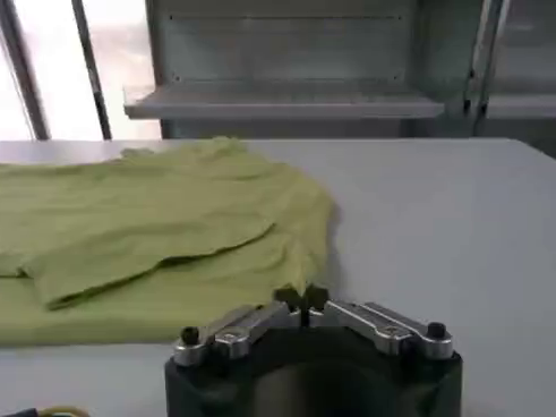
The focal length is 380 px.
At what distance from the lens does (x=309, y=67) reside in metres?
1.35

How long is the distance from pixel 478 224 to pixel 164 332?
0.875 ft

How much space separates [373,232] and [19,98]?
6.326 ft

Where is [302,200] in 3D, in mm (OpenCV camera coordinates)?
(24, -8, 357)

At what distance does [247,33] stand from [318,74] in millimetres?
285

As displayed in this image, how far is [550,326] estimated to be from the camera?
21.0cm

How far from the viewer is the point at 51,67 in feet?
5.39

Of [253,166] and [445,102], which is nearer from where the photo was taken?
[253,166]

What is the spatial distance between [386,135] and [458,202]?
1.11 m

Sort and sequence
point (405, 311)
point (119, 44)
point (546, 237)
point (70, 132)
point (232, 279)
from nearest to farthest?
point (405, 311), point (232, 279), point (546, 237), point (119, 44), point (70, 132)

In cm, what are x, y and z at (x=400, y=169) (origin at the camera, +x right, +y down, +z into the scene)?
(14.5, -4.6, 43.9)

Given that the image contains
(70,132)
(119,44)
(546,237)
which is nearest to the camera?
(546,237)

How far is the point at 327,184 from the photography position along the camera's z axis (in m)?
0.40

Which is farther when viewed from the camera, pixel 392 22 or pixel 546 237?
pixel 392 22

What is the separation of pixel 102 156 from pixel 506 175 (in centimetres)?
49.8

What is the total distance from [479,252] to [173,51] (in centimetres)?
133.3

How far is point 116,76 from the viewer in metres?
1.61

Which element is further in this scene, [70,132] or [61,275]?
[70,132]

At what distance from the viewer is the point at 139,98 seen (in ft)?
3.81

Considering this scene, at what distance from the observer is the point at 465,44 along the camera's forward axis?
121.6 cm

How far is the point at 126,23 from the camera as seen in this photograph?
4.943 ft

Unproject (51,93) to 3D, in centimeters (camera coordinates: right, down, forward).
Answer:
(-99.9, -50.7, 169.2)

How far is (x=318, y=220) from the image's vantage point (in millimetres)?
323
